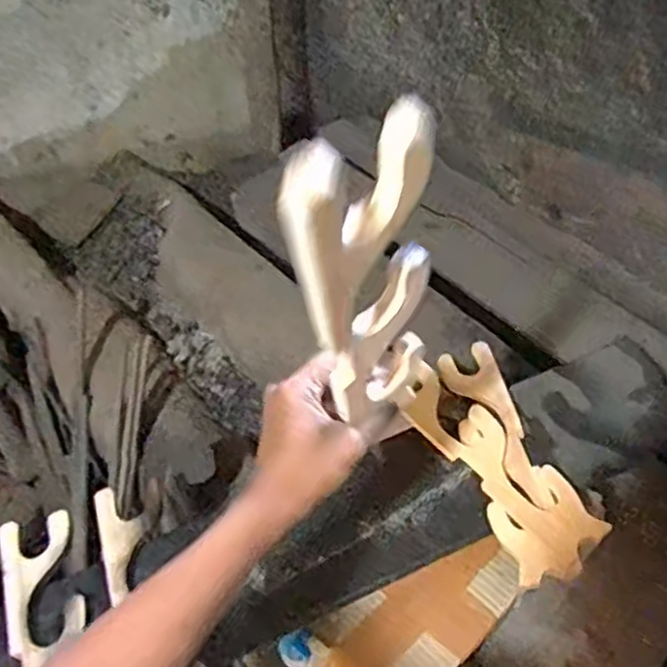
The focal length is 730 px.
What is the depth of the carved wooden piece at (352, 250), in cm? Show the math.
Opposite edges: (399, 99), (383, 418)
Actual size: about 18.3 cm
Size in pixels = sqrt((399 - 383)^2 + (418 - 99)^2) = 319 px
Distance from the camera = focal length * actual size / size in pixels = 730 * 18.3 / 319 = 41.9 cm
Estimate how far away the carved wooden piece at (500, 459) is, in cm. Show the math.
Opposite edges: (426, 366), (571, 578)
Actual size: about 29.0 cm
Size in pixels = sqrt((571 - 426)^2 + (578 - 366)^2) = 257 px
Distance from the camera = focal length * actual size / size in pixels = 730 * 29.0 / 257 = 82.4 cm
